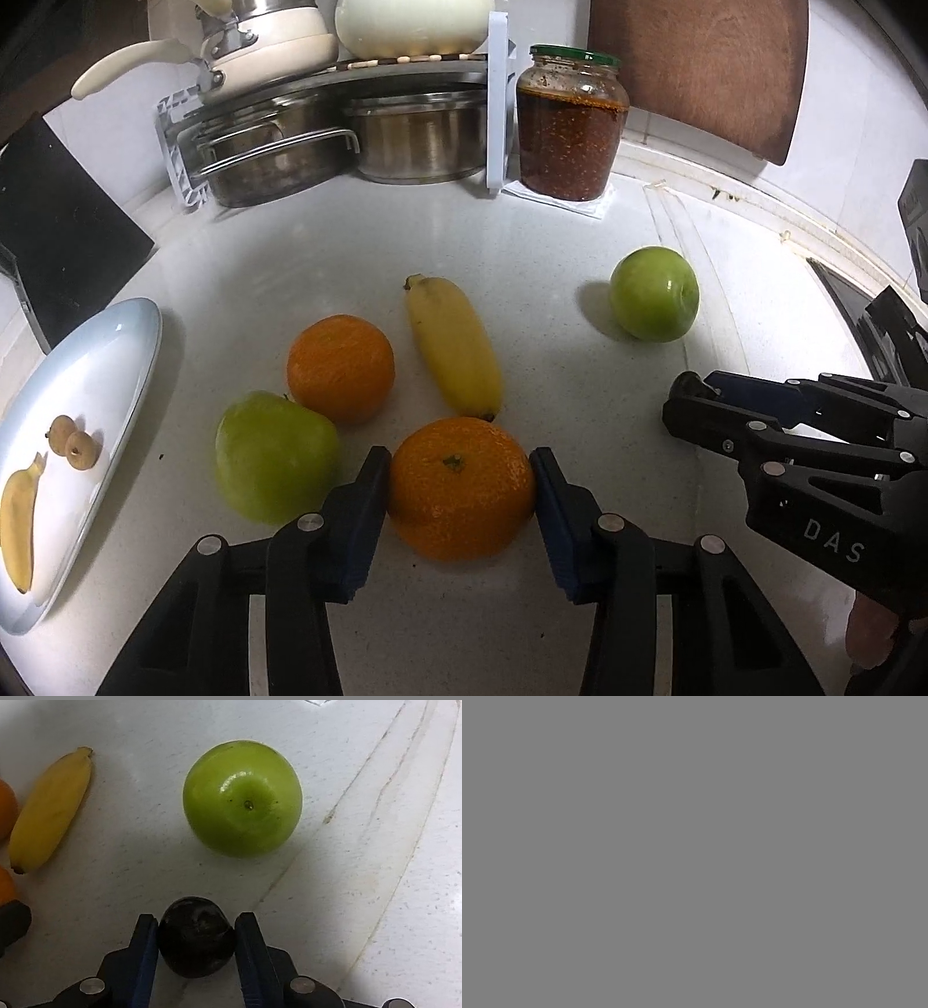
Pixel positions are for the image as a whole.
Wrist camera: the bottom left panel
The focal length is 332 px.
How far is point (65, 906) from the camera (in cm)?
15.2
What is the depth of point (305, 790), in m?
0.177
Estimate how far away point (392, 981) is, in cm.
10.7
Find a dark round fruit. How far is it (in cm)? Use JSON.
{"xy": [197, 945], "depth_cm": 10.9}
